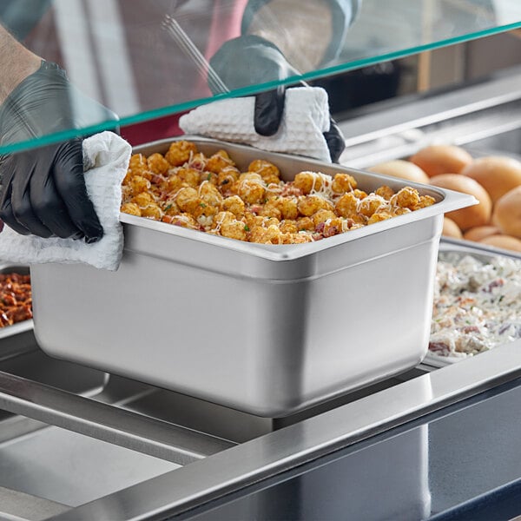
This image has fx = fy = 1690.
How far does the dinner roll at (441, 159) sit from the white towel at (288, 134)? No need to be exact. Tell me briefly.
roughly 0.7m
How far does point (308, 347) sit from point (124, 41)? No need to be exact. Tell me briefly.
roughly 0.3m
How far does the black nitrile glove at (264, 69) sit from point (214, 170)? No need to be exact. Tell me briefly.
roughly 0.3m
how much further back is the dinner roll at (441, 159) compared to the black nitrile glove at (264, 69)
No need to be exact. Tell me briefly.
0.9m.
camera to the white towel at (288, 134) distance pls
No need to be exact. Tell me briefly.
The depth is 1.7m.
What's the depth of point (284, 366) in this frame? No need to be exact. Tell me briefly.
1.5m.
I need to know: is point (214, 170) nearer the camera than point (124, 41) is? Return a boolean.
false
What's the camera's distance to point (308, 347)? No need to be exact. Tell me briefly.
Around 1.5m.
